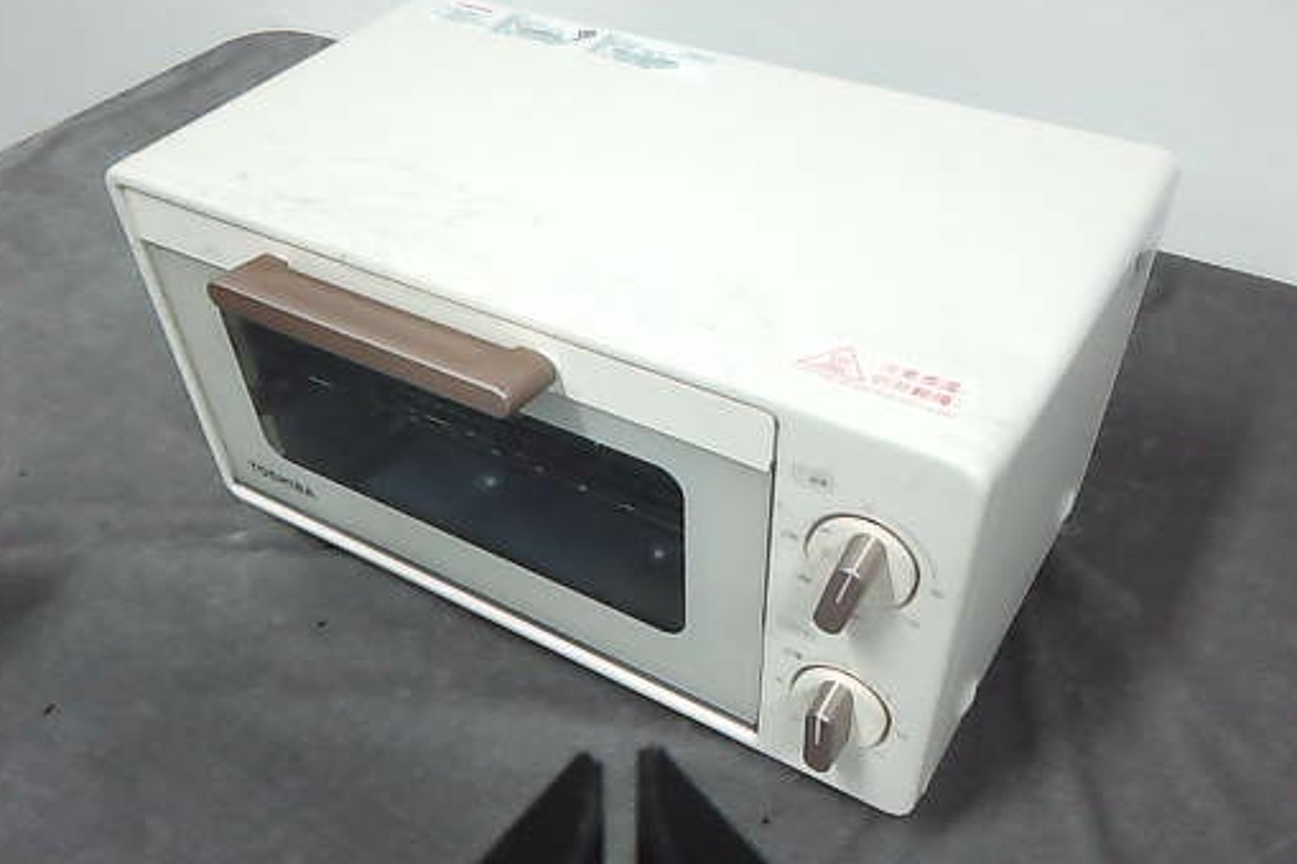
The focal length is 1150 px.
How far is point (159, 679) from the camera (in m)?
0.53
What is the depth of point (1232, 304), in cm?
70.0
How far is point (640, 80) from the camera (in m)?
0.50
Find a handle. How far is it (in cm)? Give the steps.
Position in the image: (495, 378)
Edge pixels: (368, 368), (391, 305)
Span in pixels = √((391 - 368)² + (368 - 305)²) = 67 px
Actual span ≈ 2.4 cm
Distance = focal length · actual span / span in pixels = 1150 · 2.4 / 67 = 41.2 cm
